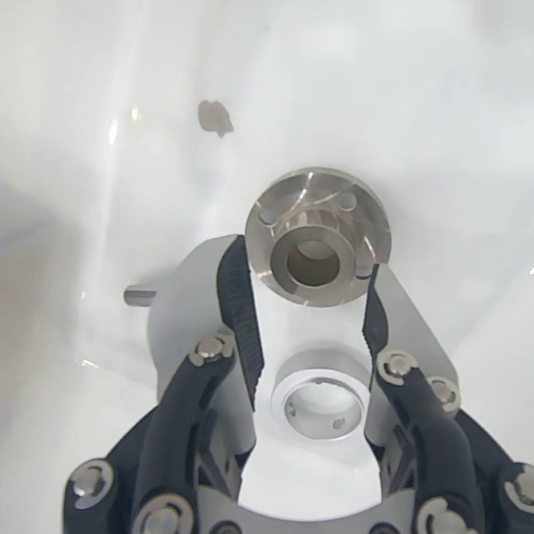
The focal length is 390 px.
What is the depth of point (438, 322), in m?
0.165
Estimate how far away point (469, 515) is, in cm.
6.0
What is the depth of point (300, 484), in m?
0.219
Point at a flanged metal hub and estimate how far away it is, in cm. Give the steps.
Location: (314, 236)
Opposite edges: (278, 294), (357, 179)
Size in pixels = sqrt((357 - 278)^2 + (294 - 179)^2) = 140 px
Physical size: about 5.2 cm
Distance = focal length * physical size / size in pixels = 390 * 5.2 / 140 = 14.5 cm
